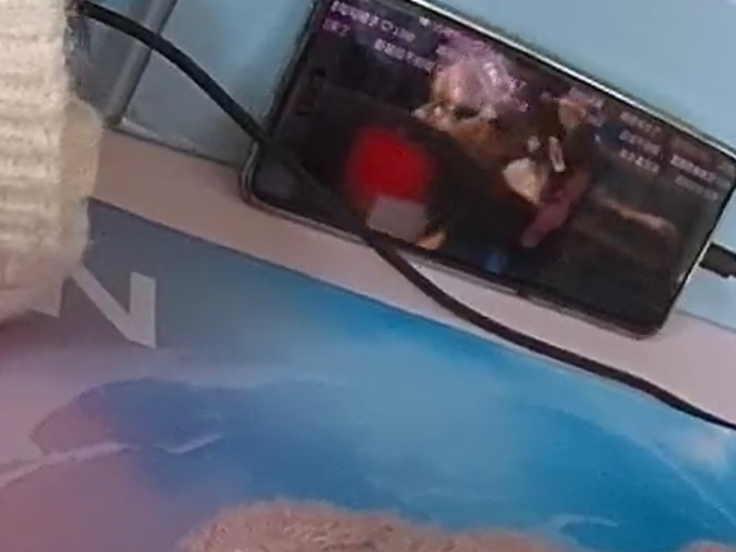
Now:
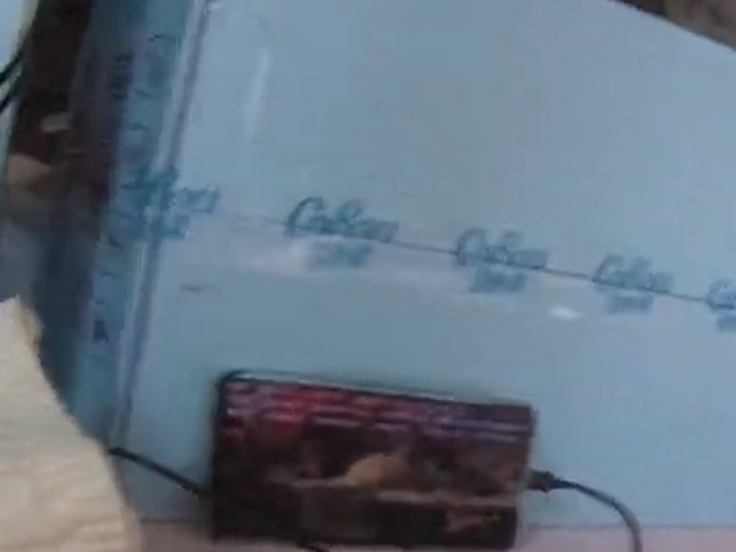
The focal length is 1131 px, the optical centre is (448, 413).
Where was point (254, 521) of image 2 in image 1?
[312, 191]
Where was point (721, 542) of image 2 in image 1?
out of view
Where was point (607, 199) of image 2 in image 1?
out of view
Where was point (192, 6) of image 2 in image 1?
out of view
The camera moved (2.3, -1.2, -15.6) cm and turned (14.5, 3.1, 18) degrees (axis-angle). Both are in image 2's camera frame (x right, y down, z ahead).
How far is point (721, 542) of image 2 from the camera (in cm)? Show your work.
Match in image 1: out of view, so can't triangulate
Depth: about 65.1 cm
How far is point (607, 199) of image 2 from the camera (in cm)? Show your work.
Match in image 1: out of view, so can't triangulate
Depth: about 54.9 cm
